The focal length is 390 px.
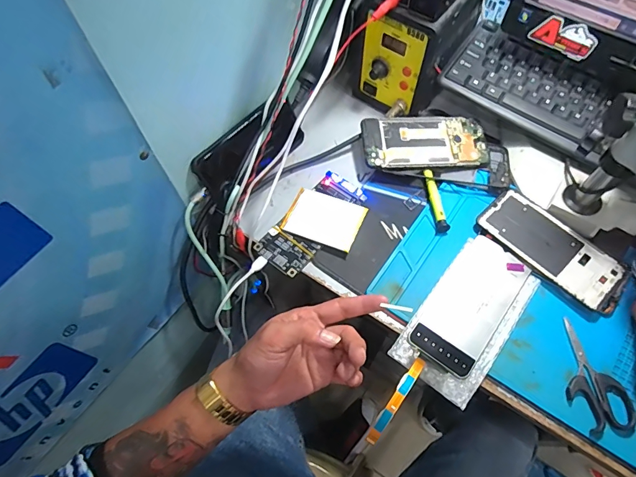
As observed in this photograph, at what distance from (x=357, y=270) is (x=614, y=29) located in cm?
37.7

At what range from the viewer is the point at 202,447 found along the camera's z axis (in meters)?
0.376

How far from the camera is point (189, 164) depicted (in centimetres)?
44.6

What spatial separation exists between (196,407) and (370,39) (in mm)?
458

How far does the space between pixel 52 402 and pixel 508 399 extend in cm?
49.2

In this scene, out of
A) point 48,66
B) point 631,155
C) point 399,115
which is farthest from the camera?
point 399,115

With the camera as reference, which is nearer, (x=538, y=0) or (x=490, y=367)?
(x=490, y=367)

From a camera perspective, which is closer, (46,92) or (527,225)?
(46,92)

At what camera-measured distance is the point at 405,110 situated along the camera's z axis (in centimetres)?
53.4

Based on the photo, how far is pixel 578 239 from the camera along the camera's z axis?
439 mm

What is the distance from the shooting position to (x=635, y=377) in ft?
1.232

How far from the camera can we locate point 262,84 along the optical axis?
18.70 inches

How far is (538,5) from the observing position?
1.489ft

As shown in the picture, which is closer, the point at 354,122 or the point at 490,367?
the point at 490,367

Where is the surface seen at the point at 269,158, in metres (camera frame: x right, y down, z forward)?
(-0.051, -0.085, 0.443)

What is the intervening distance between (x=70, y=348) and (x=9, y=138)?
9.74 inches

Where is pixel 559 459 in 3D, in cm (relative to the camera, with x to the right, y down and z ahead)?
(40.2, 36.9, 60.6)

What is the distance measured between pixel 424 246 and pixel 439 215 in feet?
0.134

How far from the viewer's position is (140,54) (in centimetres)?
34.9

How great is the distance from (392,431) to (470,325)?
2.424ft

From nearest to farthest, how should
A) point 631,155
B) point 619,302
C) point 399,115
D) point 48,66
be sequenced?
point 48,66 < point 631,155 < point 619,302 < point 399,115

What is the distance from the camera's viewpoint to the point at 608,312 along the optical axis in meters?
0.406

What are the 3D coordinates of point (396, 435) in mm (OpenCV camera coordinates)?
(209, 523, 990)
